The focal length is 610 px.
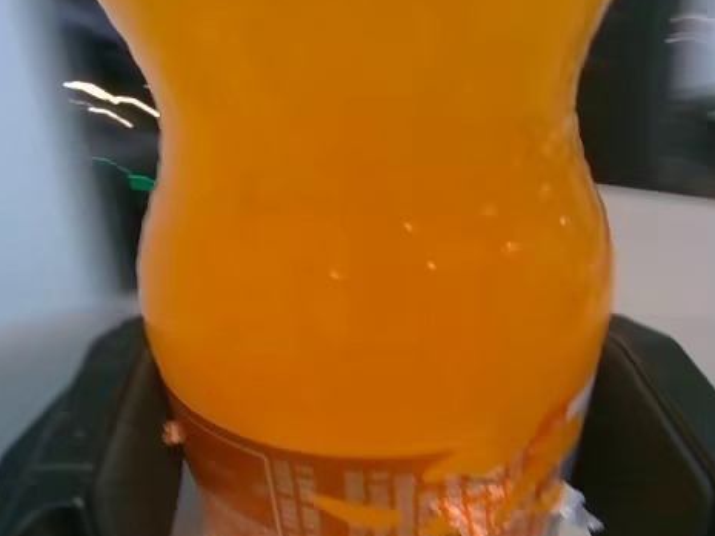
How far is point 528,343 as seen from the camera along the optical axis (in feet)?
0.205

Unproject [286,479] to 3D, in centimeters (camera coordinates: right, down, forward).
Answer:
(-0.8, 2.3, 6.3)

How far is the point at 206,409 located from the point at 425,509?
0.026 m

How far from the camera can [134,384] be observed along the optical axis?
2.65 inches

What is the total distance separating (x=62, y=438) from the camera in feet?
0.196

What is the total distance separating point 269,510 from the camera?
0.066 metres

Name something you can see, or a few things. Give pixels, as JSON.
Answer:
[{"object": "bottle", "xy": [375, 274]}]

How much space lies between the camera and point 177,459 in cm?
7.8

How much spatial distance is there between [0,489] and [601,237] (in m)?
0.069

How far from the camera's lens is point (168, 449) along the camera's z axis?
0.074 m

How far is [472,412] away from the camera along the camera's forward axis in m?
0.061

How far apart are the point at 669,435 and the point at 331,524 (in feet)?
0.121

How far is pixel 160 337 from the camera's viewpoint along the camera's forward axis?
0.222ft

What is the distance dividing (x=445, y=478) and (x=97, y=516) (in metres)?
0.035

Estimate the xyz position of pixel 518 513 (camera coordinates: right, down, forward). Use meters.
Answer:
(0.018, 0.028, 0.069)
